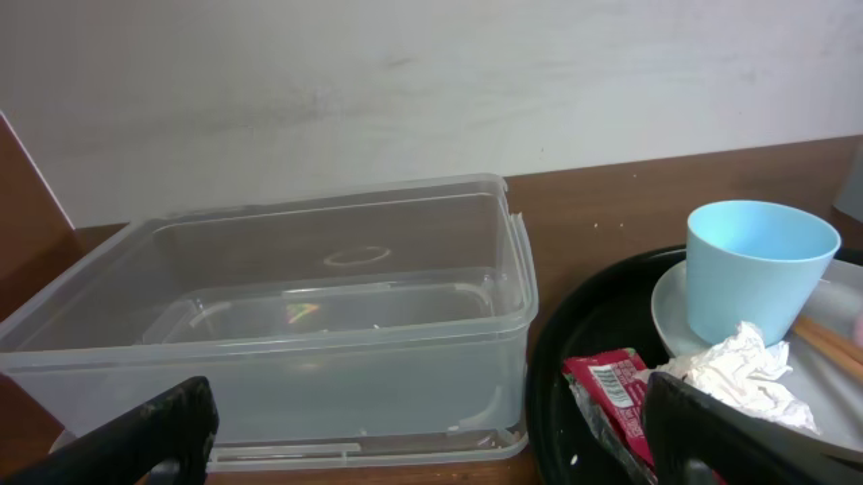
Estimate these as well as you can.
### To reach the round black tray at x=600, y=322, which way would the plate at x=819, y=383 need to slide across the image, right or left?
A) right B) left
B

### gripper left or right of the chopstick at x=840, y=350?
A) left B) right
A

